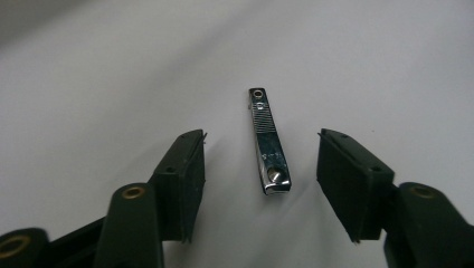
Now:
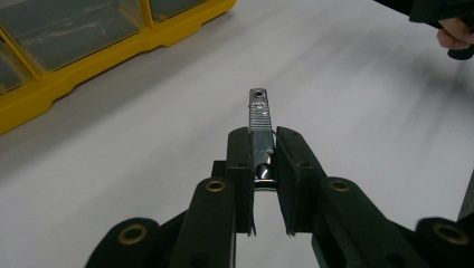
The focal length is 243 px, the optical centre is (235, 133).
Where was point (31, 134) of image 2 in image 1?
out of view
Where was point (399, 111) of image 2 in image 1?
out of view
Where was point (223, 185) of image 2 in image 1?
on the gripper
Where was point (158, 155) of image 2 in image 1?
[75, 120]
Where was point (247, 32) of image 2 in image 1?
out of view
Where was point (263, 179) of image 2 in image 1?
on the gripper
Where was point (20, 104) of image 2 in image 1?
out of view
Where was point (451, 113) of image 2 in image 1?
out of view
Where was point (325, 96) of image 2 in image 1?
[363, 12]
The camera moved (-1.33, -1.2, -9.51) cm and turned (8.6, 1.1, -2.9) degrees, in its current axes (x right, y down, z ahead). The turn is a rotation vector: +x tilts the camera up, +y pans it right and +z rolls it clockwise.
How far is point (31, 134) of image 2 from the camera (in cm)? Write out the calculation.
Same point in image 1: out of view, so can't triangulate
Estimated depth ~ 20.8 cm
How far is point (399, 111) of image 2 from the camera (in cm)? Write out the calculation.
Same point in image 1: out of view, so can't triangulate
Estimated depth ~ 27.5 cm
